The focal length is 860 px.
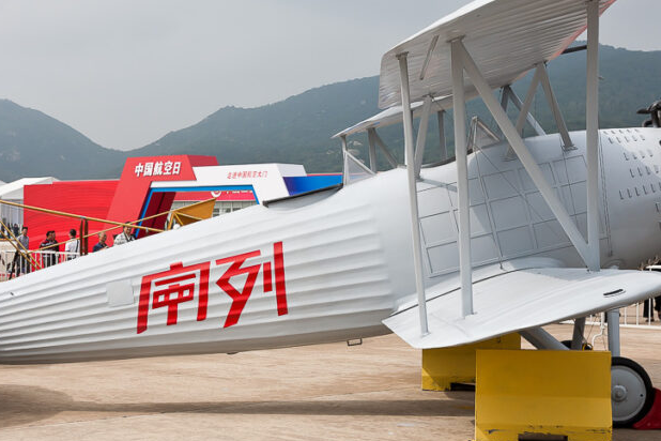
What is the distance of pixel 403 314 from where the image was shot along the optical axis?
7.29 m

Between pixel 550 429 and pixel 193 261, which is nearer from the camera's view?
pixel 550 429

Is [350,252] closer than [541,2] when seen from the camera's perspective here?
No

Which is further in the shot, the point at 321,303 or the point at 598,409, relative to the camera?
the point at 321,303

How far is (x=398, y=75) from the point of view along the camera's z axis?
8.11m

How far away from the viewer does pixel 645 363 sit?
11.4 metres

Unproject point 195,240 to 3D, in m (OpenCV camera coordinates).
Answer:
(-1.23, 0.18, 7.80)

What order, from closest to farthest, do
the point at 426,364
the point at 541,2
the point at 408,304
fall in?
the point at 541,2 < the point at 408,304 < the point at 426,364

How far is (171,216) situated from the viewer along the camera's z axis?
17.5 meters

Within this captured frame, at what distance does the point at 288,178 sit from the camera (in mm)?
40156

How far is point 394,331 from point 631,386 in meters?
2.03

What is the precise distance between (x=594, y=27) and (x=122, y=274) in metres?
4.41

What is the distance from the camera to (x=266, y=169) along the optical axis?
40.5 metres

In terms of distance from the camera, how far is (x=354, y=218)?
300 inches

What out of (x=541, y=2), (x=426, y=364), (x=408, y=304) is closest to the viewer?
(x=541, y=2)

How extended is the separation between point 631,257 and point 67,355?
16.7 ft

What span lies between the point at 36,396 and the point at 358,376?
3.77 meters

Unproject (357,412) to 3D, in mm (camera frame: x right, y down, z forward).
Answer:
(249, 1766, 7947)

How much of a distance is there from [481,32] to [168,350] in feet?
12.5

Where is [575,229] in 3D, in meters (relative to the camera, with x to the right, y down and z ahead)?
(1.84, 0.07, 6.63)

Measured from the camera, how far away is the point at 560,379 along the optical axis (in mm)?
6344

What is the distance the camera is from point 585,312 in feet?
17.2

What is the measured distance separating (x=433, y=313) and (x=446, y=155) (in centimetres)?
256
